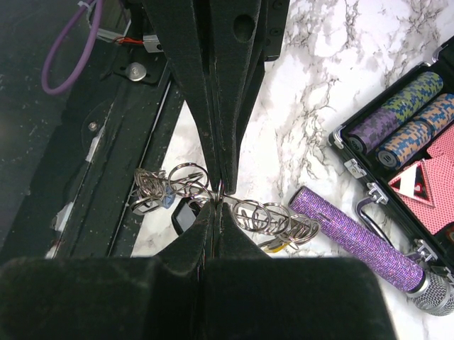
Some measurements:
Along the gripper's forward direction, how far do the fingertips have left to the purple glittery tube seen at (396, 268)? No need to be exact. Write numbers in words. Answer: five centimetres
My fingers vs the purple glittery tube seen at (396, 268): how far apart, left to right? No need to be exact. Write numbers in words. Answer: right by twenty-two centimetres
